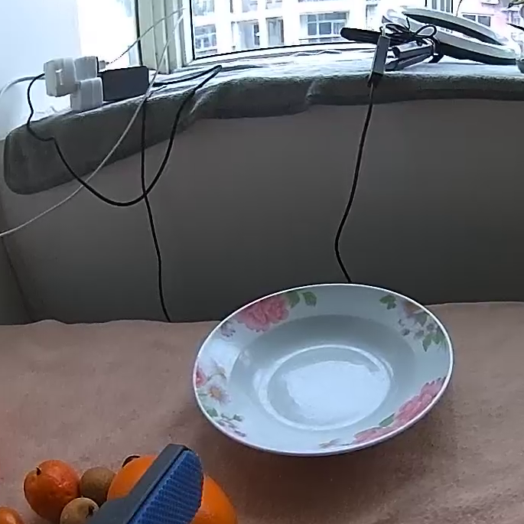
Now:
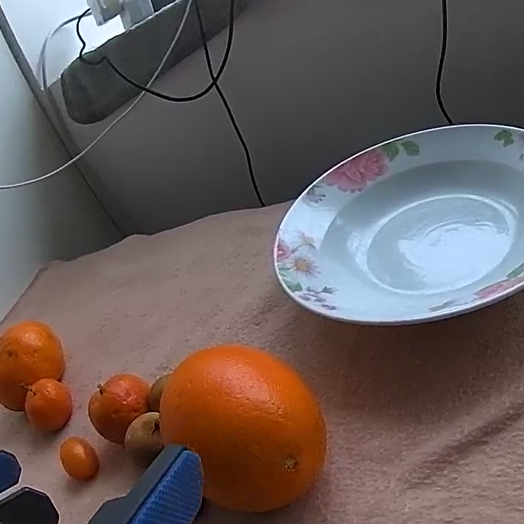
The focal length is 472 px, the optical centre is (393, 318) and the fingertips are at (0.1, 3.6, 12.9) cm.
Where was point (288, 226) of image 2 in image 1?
[205, 355]
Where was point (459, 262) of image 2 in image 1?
[341, 406]
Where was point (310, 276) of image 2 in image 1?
[223, 403]
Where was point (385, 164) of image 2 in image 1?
[286, 310]
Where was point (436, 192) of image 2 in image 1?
[327, 341]
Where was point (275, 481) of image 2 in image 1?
out of view
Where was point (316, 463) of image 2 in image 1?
out of view
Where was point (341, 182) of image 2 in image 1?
[249, 321]
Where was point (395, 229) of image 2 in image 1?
[291, 370]
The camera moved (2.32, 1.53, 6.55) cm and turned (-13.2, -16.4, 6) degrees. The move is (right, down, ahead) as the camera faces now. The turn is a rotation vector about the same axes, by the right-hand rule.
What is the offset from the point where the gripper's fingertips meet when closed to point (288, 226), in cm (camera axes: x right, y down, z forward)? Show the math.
Match in image 1: (205, 355)
Lens distortion: too large to triangulate
Depth ≈ 27.5 cm
Right of the camera ≈ -6.3 cm
Down from the camera ≈ -5.6 cm
From the fingertips = (right, down, depth) − fingertips = (-6.3, -5.6, 27.5) − (0.1, 3.6, 12.9) = (-6.4, -9.2, 14.6) cm
Between the fingers? no
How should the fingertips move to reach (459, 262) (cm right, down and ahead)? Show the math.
Match in image 1: (341, 406)
Lens distortion: too large to triangulate
Depth ≈ 25.2 cm
Right of the camera = (x − centre x) × depth ÷ focal length = (459 − 393) × 25.2 ÷ 472 = 3.5 cm
Down from the camera = (y − centre y) × depth ÷ focal length = (262 − 318) × 25.2 ÷ 472 = -3.0 cm
From the fingertips = (right, down, depth) − fingertips = (3.5, -3.0, 25.2) − (0.1, 3.6, 12.9) = (3.4, -6.6, 12.3) cm
Between the fingers? no
